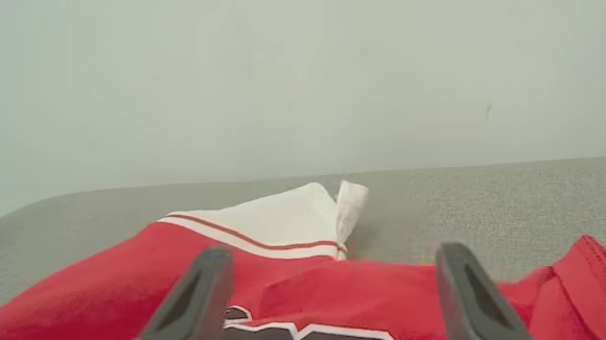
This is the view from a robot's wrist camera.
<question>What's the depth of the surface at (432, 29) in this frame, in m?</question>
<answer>Roughly 0.548 m</answer>
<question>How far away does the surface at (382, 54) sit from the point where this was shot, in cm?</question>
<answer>Roughly 57.9 cm</answer>
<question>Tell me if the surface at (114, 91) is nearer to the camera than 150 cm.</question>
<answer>Yes</answer>
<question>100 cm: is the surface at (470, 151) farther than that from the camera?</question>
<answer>No</answer>
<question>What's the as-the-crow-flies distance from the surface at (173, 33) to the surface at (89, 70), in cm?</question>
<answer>Roughly 16.2 cm</answer>
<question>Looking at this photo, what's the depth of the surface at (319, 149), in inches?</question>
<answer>Roughly 25.8 in</answer>
